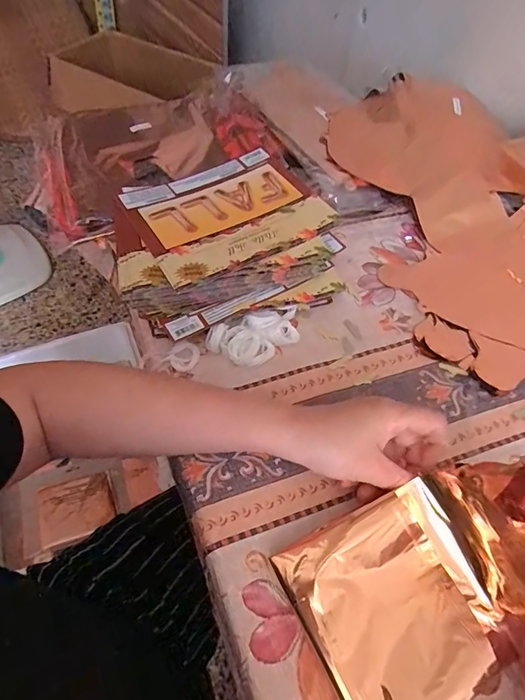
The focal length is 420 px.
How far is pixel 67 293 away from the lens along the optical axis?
4.334 feet

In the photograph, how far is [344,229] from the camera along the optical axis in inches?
21.10

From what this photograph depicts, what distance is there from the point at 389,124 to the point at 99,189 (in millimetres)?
404

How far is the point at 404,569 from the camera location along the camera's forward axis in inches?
11.92

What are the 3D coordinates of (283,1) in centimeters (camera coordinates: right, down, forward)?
(6.0, -100.4, 121.4)

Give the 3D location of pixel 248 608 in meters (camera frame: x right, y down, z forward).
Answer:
(-0.010, 0.183, 0.300)

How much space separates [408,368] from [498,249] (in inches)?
8.77

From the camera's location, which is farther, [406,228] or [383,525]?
[406,228]

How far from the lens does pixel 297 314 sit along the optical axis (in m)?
0.449

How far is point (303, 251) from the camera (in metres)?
0.431

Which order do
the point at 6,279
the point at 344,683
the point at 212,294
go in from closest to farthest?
1. the point at 344,683
2. the point at 212,294
3. the point at 6,279

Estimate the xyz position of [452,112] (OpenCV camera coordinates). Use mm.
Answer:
(274, -343, 616)

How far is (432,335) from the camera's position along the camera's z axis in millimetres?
446

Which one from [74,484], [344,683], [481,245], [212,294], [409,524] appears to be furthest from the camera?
[74,484]

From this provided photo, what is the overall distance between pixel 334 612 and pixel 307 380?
0.192 meters

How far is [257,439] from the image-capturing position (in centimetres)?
32.4

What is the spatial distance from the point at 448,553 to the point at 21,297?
1.340m

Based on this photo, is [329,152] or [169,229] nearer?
[169,229]

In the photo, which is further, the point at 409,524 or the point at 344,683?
the point at 409,524

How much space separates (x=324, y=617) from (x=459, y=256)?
417 mm

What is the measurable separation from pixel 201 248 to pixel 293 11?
1205 mm

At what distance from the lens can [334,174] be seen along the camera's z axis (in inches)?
21.29

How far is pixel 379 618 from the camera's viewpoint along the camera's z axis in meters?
0.290
